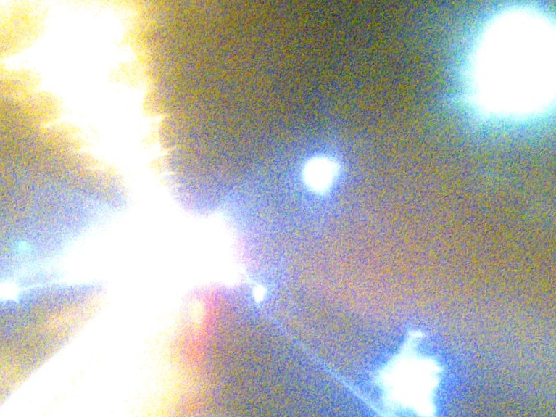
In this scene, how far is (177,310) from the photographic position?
36964 mm

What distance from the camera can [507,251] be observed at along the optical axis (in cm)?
1306

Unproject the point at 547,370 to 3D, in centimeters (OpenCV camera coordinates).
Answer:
(257, 147, 1127)

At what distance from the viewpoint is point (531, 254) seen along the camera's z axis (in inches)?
493

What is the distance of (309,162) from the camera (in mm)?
29094

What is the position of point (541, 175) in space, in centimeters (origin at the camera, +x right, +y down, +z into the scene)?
(274, -33, 1241)

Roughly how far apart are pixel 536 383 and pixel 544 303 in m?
0.75

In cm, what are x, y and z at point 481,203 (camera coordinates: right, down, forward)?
(247, -5, 1438)

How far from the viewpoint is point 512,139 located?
43.3 feet

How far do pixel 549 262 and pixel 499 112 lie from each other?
5.41 ft

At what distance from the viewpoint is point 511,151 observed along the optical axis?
524 inches

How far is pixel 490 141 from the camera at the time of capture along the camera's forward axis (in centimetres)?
1431

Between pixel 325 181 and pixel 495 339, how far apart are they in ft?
51.5

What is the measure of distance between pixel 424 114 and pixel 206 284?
68.7 feet

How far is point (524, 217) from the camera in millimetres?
12493

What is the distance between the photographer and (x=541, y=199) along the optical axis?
1228 cm

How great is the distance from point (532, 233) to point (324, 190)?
17772 millimetres
